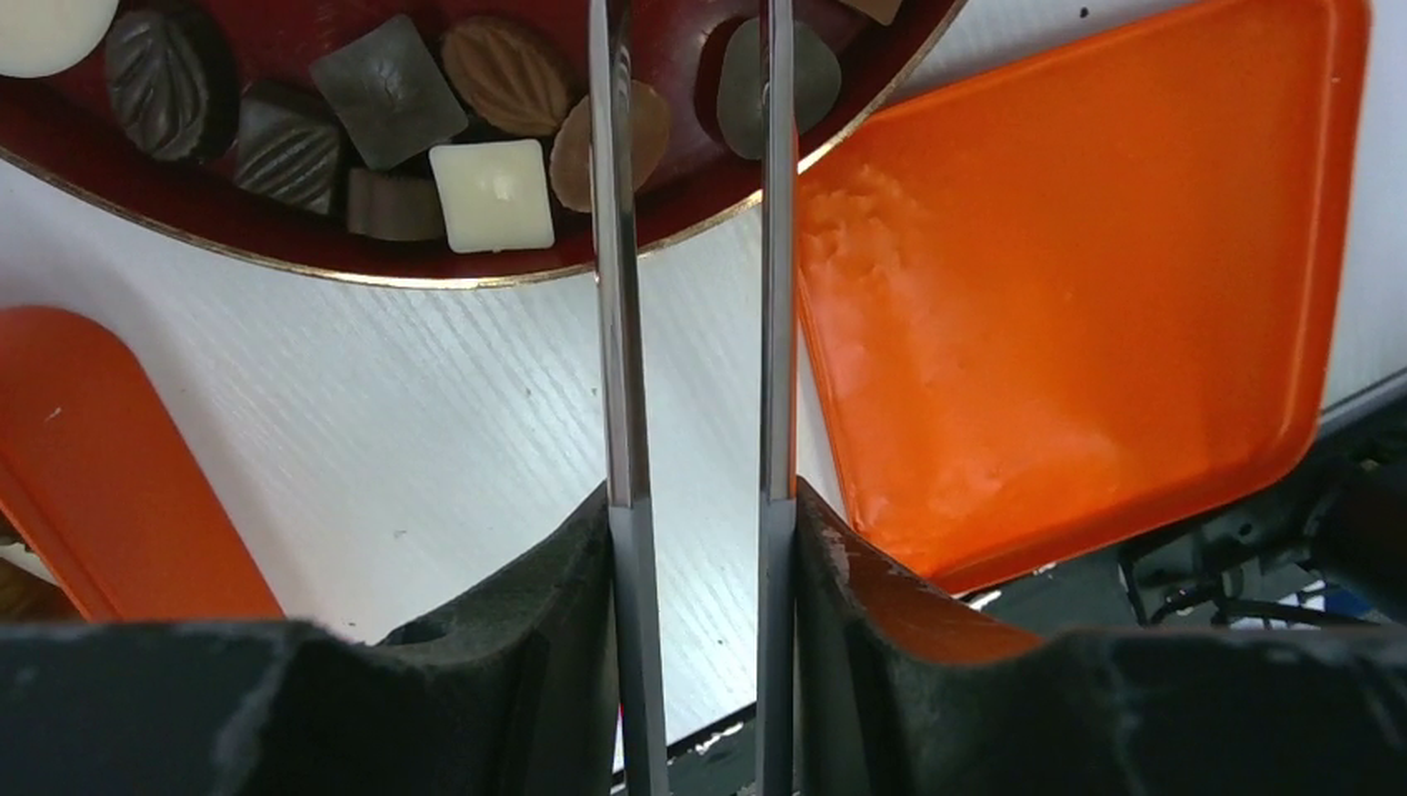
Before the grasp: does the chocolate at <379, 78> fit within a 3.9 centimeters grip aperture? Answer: Yes
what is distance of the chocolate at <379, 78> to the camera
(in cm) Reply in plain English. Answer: The chocolate at <379, 78> has a depth from the camera of 16.6 centimeters.
